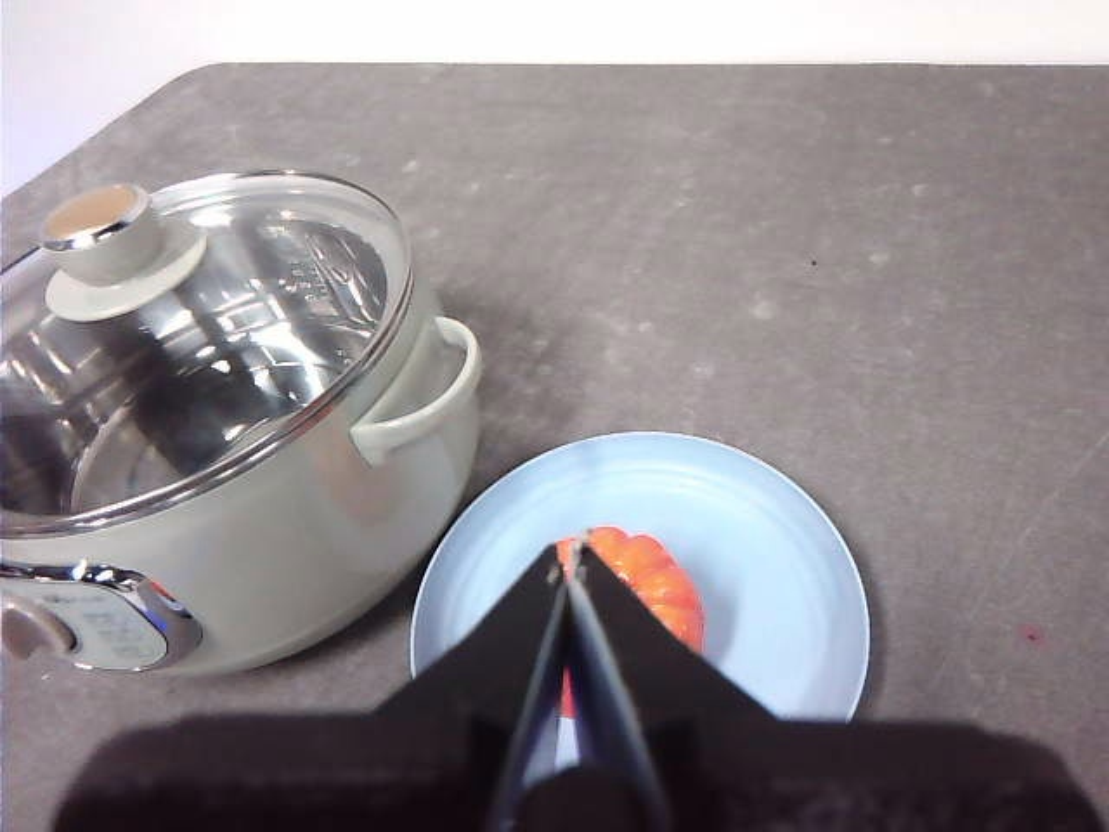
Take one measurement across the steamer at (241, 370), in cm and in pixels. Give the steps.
Real span ≈ 25.4 cm
Endpoints: (241, 174), (241, 669)
Span in the image = 669 − 174 = 495 px
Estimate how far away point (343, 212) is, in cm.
41.0
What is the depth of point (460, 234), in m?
0.614
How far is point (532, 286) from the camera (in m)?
0.554
